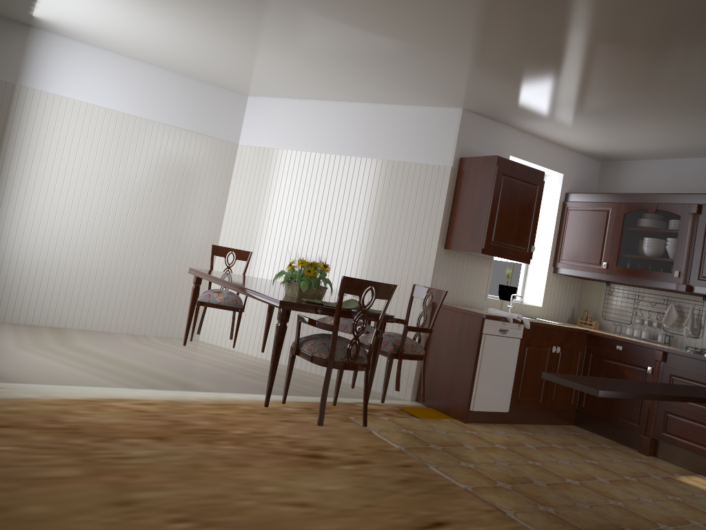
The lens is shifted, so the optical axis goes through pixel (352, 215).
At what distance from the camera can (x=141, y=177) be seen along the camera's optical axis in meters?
5.57

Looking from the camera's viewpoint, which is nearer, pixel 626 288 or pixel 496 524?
pixel 496 524

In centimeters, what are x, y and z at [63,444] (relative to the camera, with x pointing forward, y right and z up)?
(269, -128, -101)

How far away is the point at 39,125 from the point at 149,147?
91 cm

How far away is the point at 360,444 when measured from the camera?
3504 mm

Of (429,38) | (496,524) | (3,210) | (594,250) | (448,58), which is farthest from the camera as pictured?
(594,250)

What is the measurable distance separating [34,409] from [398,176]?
3.25 metres

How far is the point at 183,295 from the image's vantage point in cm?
581

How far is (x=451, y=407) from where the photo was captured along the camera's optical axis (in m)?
4.62

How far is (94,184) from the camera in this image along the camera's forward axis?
536cm

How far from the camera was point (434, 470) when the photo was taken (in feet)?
10.8

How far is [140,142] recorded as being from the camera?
5557mm

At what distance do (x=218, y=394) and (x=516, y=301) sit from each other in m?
3.10

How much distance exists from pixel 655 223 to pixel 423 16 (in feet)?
9.40

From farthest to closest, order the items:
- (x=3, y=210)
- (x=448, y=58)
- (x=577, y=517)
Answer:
(x=3, y=210)
(x=448, y=58)
(x=577, y=517)

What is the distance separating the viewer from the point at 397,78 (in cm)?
464

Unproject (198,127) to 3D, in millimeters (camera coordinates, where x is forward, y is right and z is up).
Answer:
(5842, -1477, 851)

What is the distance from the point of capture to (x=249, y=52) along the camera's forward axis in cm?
467

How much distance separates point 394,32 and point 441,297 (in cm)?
172

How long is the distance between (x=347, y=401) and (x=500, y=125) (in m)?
2.69

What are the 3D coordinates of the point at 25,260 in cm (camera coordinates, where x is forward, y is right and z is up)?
(510, -274, -37)

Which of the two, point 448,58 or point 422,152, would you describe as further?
point 422,152

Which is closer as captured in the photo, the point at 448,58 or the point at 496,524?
the point at 496,524
